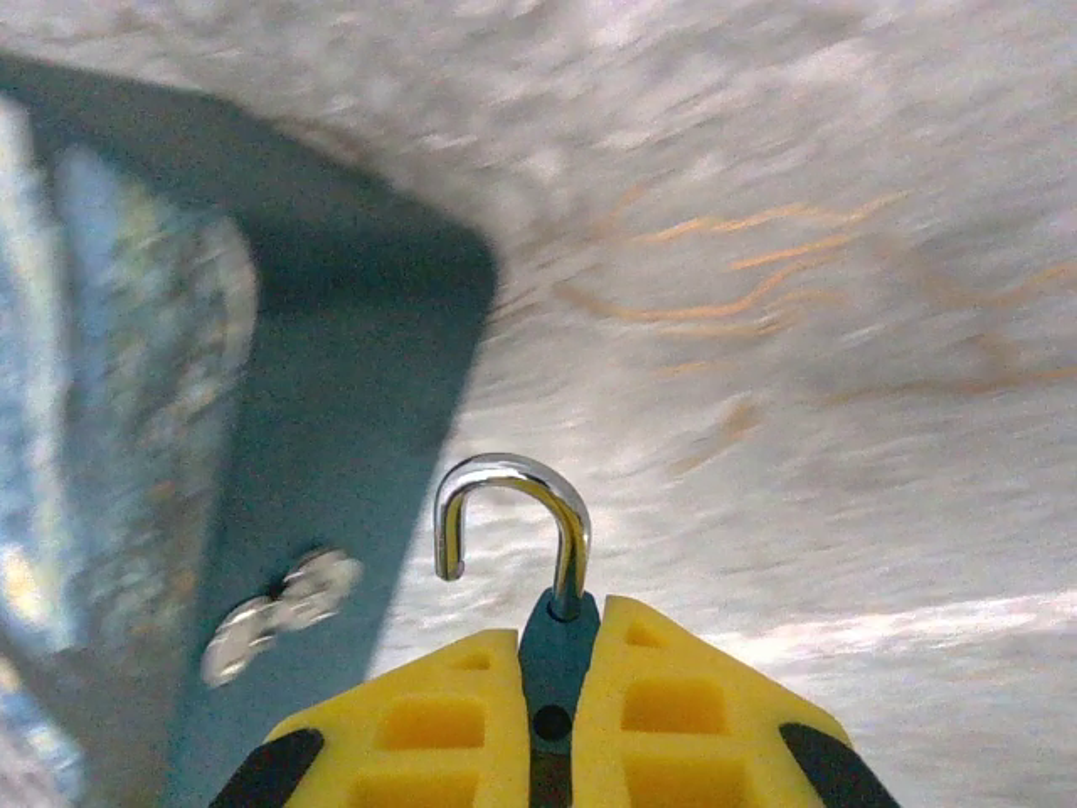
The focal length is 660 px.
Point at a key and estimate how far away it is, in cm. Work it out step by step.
Position in the image: (280, 615)
Endpoints: (202, 673), (352, 559)
Apparent span = √((352 − 202)² + (673 − 559)²) = 188 px
Real span ≈ 4.0 cm
Distance from the camera = focal length × real span / apparent span = 660 × 4.0 / 188 = 14.0 cm
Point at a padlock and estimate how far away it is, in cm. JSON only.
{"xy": [554, 660], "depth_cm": 7.9}
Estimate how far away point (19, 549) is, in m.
0.15
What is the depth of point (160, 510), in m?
0.12
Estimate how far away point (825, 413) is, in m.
0.13
